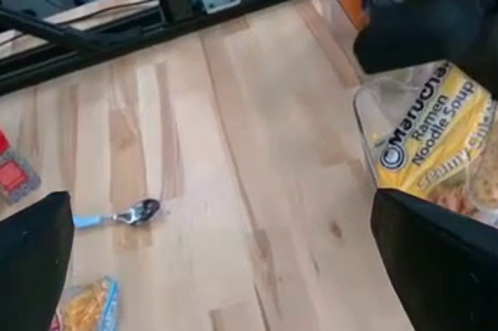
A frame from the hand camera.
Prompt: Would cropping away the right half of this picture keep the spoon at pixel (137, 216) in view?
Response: yes

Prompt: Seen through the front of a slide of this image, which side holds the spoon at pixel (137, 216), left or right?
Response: left

